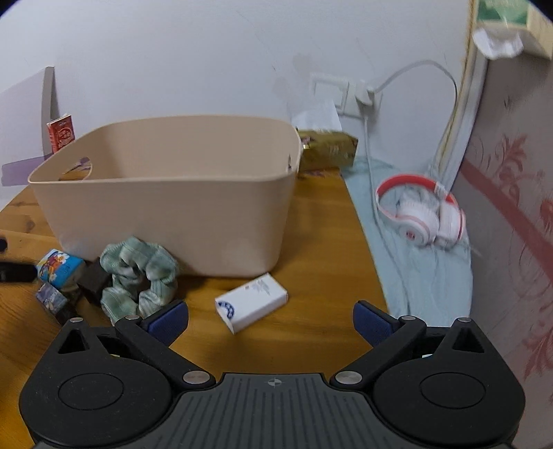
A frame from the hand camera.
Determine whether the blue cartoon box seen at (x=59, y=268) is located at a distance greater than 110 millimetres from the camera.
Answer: yes
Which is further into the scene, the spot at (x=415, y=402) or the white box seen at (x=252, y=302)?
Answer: Farther: the white box seen at (x=252, y=302)
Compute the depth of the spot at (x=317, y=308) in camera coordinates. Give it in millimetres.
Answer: The camera is 236 millimetres from the spot at (x=317, y=308).
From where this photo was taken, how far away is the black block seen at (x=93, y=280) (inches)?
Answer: About 7.7 inches from the camera.
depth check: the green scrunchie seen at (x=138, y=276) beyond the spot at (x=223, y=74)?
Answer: no
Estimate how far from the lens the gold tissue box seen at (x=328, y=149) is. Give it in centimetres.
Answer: That's 44.1 centimetres.
